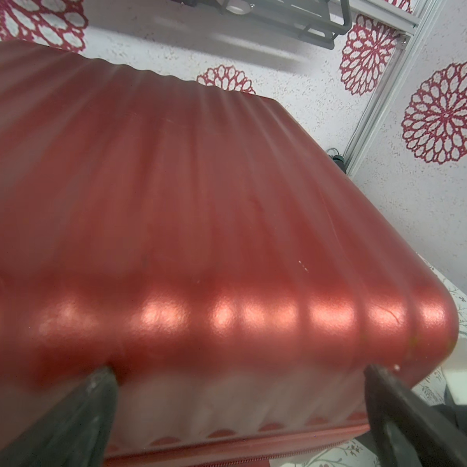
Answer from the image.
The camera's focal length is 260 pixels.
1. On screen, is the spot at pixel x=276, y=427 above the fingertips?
No.
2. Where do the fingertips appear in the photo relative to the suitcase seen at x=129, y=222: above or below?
Below.
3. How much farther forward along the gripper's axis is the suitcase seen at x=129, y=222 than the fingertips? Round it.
Around 6 centimetres.
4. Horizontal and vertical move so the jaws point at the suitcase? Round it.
6 centimetres left / 3 centimetres up.
